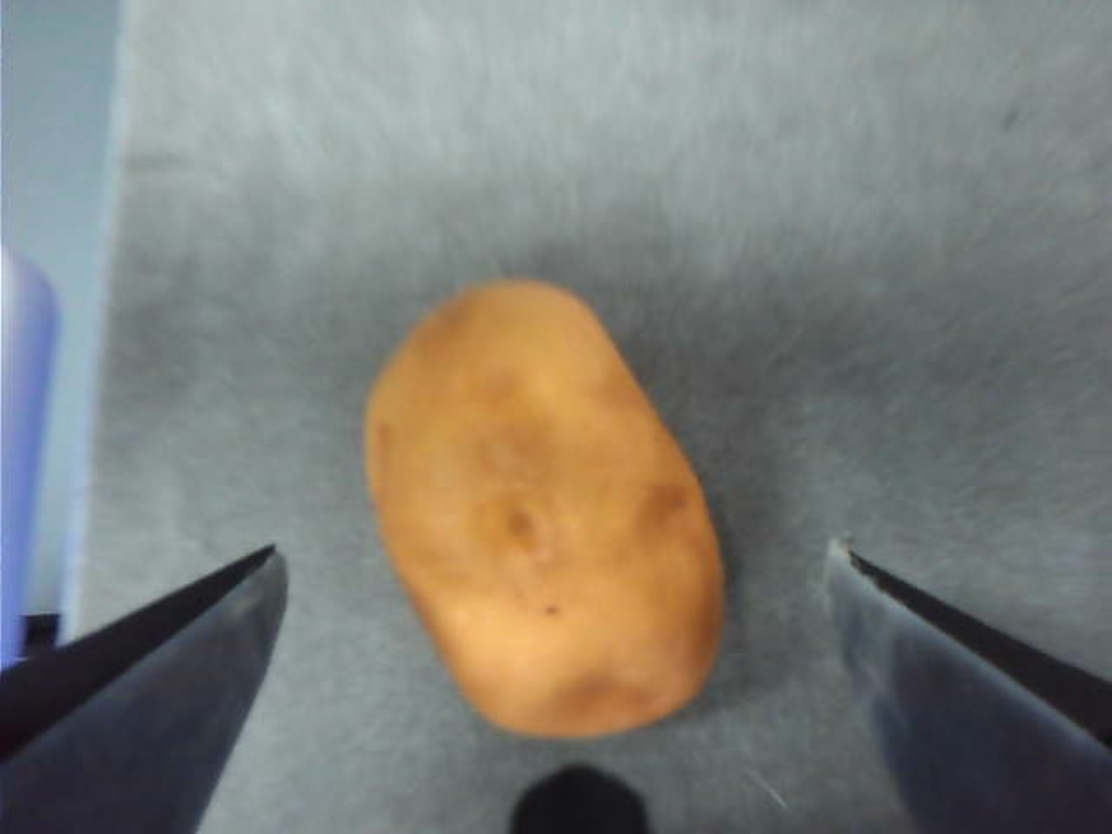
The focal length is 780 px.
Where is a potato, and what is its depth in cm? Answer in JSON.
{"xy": [541, 513], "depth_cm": 13.3}
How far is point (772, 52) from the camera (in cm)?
22.6
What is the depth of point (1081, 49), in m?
0.22
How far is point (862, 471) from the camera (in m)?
0.19
